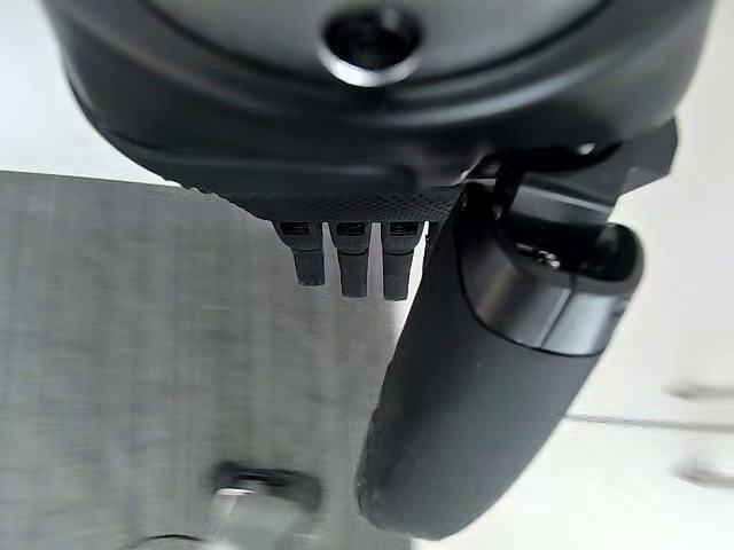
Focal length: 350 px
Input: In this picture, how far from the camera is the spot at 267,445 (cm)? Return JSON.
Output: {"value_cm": 53.0}
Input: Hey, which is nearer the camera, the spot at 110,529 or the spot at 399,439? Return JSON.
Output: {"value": "spot at 399,439"}
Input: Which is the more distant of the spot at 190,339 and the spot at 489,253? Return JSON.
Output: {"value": "spot at 190,339"}
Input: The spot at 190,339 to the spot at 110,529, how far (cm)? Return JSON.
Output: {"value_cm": 25.6}
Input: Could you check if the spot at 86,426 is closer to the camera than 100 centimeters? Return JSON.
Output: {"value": true}
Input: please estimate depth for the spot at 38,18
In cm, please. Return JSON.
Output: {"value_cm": 28.7}
